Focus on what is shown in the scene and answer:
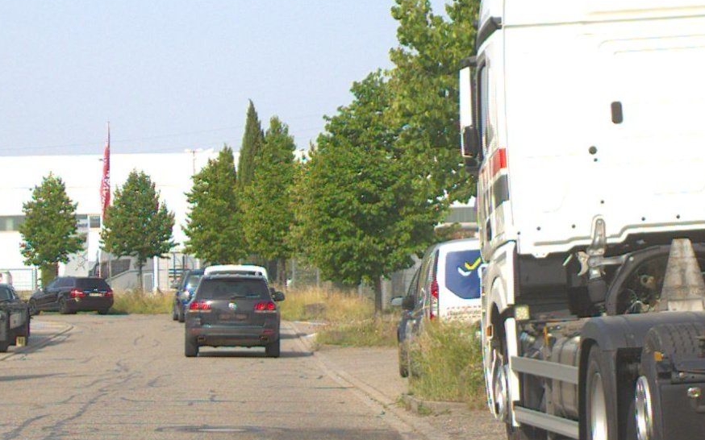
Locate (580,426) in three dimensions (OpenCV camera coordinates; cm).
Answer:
(146, 131, 1774)

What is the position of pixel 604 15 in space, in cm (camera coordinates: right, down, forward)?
(180, -145, 1988)

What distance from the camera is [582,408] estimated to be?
18.1 metres

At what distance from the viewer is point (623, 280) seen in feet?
65.0

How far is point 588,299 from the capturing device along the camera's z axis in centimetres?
1995

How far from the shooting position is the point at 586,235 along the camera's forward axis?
19743 millimetres

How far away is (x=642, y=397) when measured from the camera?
15285 mm

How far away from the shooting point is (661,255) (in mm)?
19783

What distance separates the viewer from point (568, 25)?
1984 centimetres

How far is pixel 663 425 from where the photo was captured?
1476 cm

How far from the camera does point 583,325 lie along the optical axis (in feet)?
60.6

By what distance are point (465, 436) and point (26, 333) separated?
38.7m

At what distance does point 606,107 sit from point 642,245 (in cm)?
101

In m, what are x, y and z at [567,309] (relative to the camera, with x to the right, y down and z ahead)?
(1.55, 0.64, 19.99)
